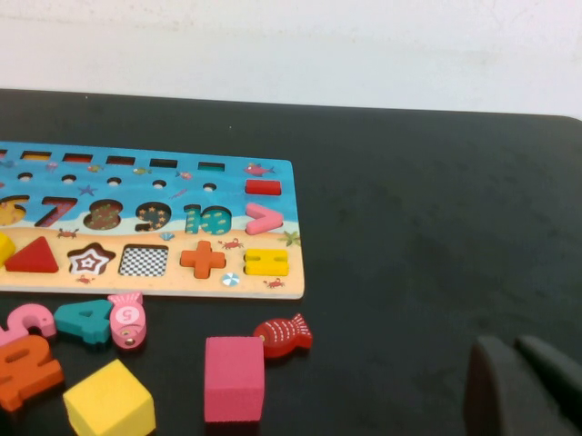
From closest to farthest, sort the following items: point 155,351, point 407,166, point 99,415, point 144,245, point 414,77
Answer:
point 99,415
point 155,351
point 144,245
point 407,166
point 414,77

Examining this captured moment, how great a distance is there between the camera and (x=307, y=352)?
332 mm

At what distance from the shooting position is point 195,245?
0.382 meters

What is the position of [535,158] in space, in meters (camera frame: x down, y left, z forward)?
(-0.064, -0.245, 0.541)

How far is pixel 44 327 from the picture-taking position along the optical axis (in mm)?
318

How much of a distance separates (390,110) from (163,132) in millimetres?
241

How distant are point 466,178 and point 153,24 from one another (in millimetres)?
325

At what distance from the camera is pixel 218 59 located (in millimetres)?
552

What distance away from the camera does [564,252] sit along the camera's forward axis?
0.432 m

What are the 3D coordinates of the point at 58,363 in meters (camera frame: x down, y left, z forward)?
(0.077, 0.124, 0.305)

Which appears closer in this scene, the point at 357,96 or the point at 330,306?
the point at 330,306

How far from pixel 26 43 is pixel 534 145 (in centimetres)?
50.7

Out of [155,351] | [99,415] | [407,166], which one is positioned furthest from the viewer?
[407,166]

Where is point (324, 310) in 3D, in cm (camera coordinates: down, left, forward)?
(5.7, -2.7, 36.0)

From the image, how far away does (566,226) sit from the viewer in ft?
1.503

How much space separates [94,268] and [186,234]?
0.215 feet

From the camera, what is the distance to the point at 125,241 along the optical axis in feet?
1.240

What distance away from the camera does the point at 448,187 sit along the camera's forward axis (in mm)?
486

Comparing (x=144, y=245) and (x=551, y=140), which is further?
(x=551, y=140)

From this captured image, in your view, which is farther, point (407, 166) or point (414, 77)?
point (414, 77)

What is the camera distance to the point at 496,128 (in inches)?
22.79

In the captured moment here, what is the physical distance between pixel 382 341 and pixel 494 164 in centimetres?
25.9
